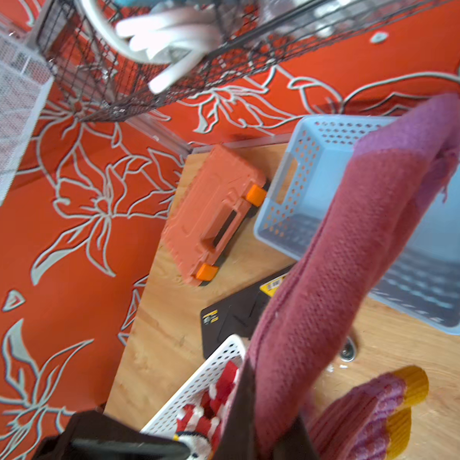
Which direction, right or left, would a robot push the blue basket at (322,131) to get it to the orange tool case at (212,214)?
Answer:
left
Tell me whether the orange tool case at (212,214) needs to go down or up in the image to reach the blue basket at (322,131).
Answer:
up
